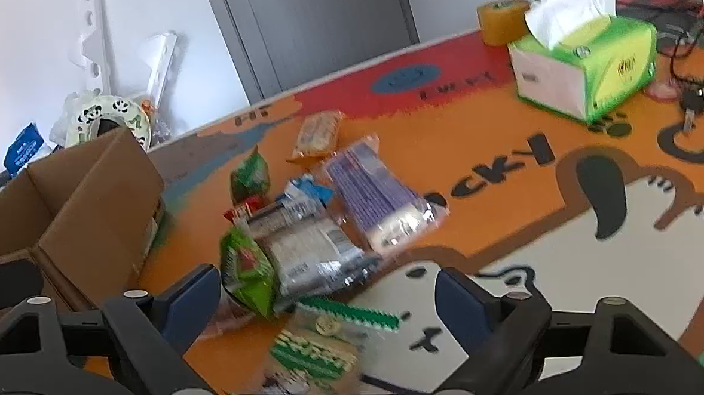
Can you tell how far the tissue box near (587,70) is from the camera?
From the lens, the tissue box near (587,70) is about 12.2 in away.
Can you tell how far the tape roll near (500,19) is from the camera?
From the lens, the tape roll near (500,19) is about 21.9 in away.
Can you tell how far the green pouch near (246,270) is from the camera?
From the lens, the green pouch near (246,270) is about 10.2 in away.
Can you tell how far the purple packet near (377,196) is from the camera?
From the lens, the purple packet near (377,196) is about 11.9 in away.
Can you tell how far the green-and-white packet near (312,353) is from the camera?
From the lens, the green-and-white packet near (312,353) is about 8.3 in away.
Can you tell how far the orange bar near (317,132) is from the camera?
From the lens, the orange bar near (317,132) is about 17.4 in away.
